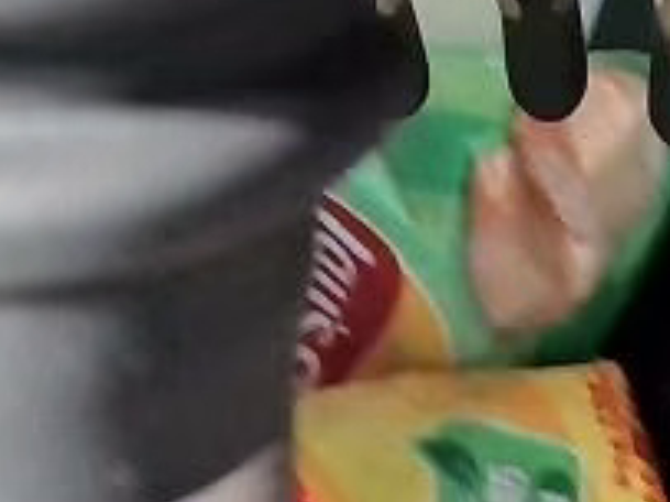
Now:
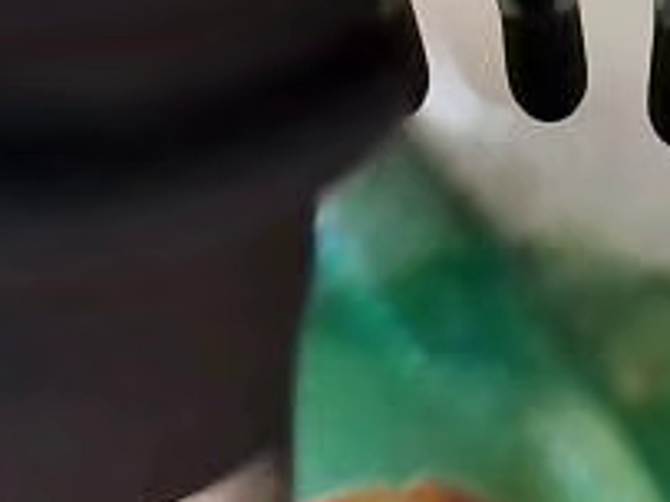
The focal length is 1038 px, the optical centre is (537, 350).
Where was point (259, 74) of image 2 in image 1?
on the gripper
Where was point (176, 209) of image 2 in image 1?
on the gripper
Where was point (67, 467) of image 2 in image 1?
on the gripper
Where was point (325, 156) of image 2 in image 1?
on the gripper
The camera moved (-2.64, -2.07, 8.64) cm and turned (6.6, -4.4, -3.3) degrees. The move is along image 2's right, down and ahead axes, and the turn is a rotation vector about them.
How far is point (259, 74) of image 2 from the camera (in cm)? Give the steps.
Match in image 1: it moves with the camera, so can't triangulate
Depth ≈ 5.8 cm
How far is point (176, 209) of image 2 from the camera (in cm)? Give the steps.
Match in image 1: it moves with the camera, so can't triangulate
Depth ≈ 5.9 cm
